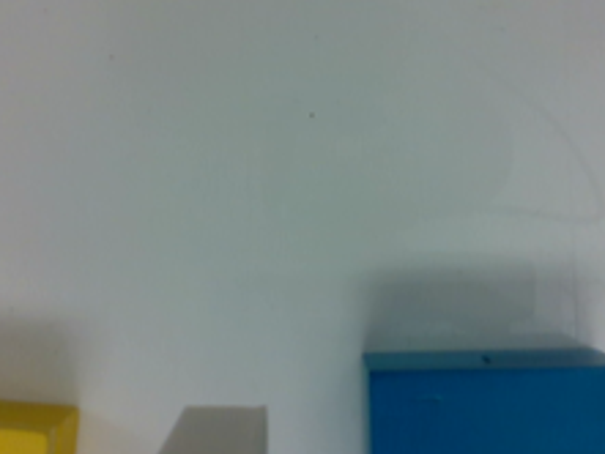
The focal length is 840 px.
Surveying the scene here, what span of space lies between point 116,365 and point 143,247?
0.118 feet

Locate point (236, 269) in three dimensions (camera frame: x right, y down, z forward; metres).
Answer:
(-0.020, 0.013, 0.250)

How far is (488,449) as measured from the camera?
0.735 feet

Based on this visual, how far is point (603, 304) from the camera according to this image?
0.251 m

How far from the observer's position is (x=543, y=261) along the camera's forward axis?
9.86 inches

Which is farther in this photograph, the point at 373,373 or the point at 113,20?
the point at 113,20

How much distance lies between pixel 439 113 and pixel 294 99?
0.142 feet

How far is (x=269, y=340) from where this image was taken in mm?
251

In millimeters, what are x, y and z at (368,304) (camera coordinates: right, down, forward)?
(20, 23, 251)

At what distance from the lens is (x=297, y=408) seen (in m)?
0.252

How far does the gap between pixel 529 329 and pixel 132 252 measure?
12.0 centimetres

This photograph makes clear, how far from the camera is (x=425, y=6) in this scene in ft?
0.812

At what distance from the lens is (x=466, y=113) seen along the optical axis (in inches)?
9.79

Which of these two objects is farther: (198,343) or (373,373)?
(198,343)

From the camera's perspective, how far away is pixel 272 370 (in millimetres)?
251

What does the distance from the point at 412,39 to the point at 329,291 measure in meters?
0.079

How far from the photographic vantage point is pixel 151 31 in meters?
0.248

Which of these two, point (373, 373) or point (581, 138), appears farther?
point (581, 138)

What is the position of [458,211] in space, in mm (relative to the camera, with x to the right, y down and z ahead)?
(47, -4, 250)

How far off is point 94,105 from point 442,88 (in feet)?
0.338

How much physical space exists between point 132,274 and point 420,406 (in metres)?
0.092
